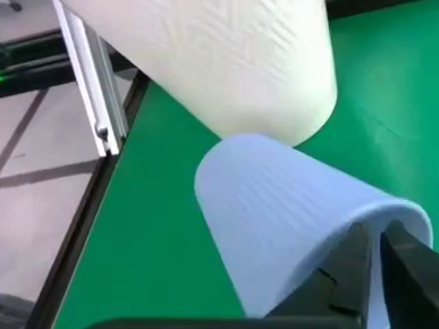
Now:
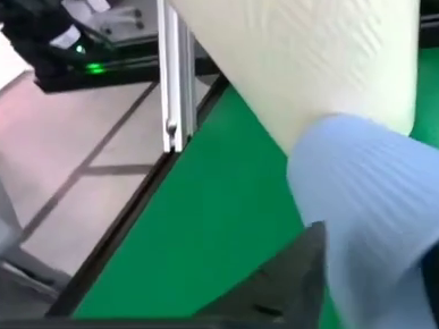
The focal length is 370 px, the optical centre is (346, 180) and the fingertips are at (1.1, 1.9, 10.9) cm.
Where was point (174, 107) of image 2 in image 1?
[99, 108]
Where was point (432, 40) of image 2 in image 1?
[343, 11]
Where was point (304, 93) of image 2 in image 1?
[232, 90]
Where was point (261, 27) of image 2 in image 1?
[183, 39]
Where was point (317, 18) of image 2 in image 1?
[232, 25]
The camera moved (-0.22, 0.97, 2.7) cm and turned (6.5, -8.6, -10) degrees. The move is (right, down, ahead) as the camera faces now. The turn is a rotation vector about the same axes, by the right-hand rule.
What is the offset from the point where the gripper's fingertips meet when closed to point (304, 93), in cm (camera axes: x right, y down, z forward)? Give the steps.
Same point in image 1: (232, 90)
Lens distortion: small
Corrected for the turn = (232, 90) rotated by (-6.5, 8.6, 10) degrees = (305, 123)
Parallax in y = 123 - 93 = 30 px
Pixels from centre = 123 - 180 = -57 px
Depth = (focal length * move down - pixels from centre * move ahead) / parallax = (370 * 0.97 - (-57) * 2.7) / 30 = (358.9 - (-153.9)) / 30 = 512.8 / 30 = 17.1 cm
Right of the camera = (x - centre x) * depth / focal length = (304 - 346) * 17.1 / 370 = -1.9 cm
Down from the camera = (y - centre y) * depth / focal length = (93 - 180) * 17.1 / 370 = -4.0 cm
Offset = (right, down, depth) - fingertips = (-1.9, -4.0, 17.1) - (1.1, 1.9, 10.9) = (-3.0, -5.9, 6.2) cm
Is that point where the fingertips would close? no
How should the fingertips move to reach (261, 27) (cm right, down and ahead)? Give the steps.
Same point in image 1: (183, 39)
Lens distortion: small
Corrected for the turn = (183, 39) rotated by (-6.5, 8.6, 10) degrees = (271, 71)
Parallax in y = 71 - 27 = 44 px
Pixels from centre = 71 - 180 = -109 px
Depth = (focal length * move down - pixels from centre * move ahead) / parallax = (370 * 0.97 - (-109) * 2.7) / 44 = (358.9 - (-294.3)) / 44 = 653.2 / 44 = 14.8 cm
Right of the camera = (x - centre x) * depth / focal length = (261 - 346) * 14.8 / 370 = -3.4 cm
Down from the camera = (y - centre y) * depth / focal length = (27 - 180) * 14.8 / 370 = -6.1 cm
Offset = (right, down, depth) - fingertips = (-3.4, -6.1, 14.8) - (1.1, 1.9, 10.9) = (-4.5, -8.0, 3.9) cm
Is that point where the fingertips would close? no
